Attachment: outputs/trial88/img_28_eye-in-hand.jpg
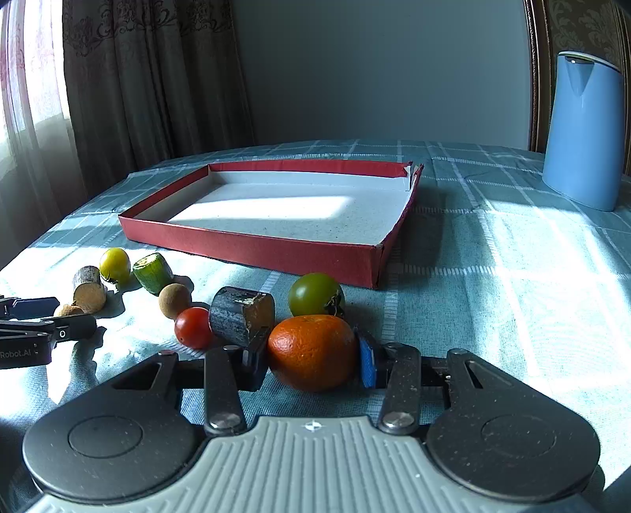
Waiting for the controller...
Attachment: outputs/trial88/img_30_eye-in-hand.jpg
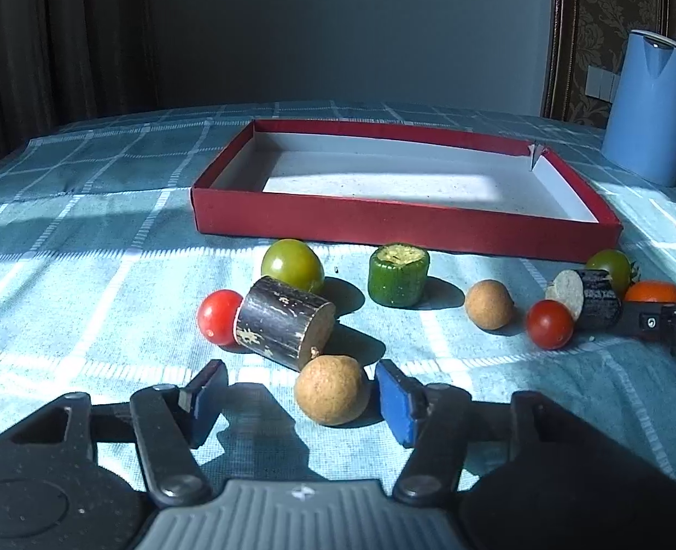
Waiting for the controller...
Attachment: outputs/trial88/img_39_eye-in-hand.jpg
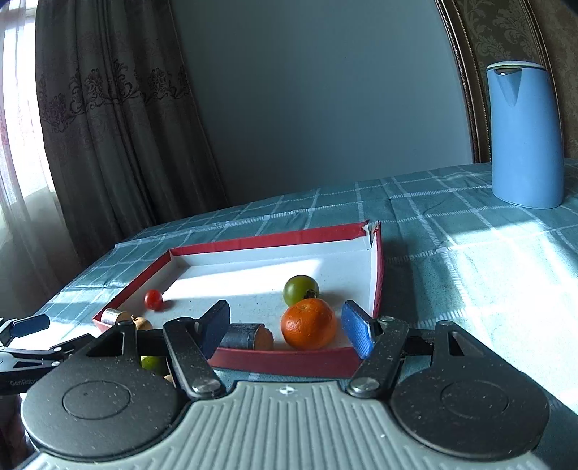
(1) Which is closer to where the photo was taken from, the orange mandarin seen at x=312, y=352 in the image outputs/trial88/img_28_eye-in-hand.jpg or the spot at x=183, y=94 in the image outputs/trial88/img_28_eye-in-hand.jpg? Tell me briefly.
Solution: The orange mandarin seen at x=312, y=352 in the image outputs/trial88/img_28_eye-in-hand.jpg, by the look of it.
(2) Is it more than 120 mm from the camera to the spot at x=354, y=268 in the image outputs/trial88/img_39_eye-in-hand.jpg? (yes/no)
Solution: yes
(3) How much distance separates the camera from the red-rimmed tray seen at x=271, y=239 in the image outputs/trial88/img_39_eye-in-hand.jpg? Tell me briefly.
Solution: 355 mm from the camera.
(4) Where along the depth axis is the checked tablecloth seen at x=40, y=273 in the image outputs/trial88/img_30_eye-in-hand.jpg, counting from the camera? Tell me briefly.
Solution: 220 mm or so.
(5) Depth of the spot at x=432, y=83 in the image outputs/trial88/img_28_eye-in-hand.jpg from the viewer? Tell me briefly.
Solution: About 847 mm from the camera.
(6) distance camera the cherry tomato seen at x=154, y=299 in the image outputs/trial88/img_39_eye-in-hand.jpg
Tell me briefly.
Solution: Somewhere near 308 mm.
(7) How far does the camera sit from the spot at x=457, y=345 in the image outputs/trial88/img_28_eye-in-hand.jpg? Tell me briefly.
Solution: Approximately 148 mm.
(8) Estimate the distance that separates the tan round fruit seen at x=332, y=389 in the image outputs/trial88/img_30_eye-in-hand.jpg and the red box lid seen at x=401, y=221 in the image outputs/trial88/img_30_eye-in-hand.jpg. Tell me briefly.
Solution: Roughly 141 mm in a straight line.
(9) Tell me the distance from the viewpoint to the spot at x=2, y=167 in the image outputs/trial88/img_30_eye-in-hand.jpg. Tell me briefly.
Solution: I'd say 405 mm.
